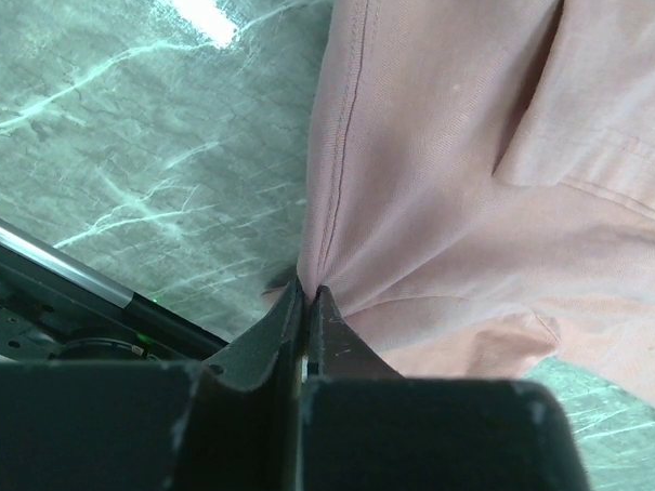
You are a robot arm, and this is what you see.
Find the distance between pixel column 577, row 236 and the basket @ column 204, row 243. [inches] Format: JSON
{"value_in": null}

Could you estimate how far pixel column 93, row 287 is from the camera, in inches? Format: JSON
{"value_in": 9.0}

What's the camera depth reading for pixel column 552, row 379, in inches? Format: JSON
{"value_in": 12.4}

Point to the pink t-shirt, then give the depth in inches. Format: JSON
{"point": [460, 175], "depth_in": 7.5}

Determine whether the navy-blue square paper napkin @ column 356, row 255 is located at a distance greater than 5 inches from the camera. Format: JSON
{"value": null}

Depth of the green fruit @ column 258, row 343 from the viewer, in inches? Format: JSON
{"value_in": null}

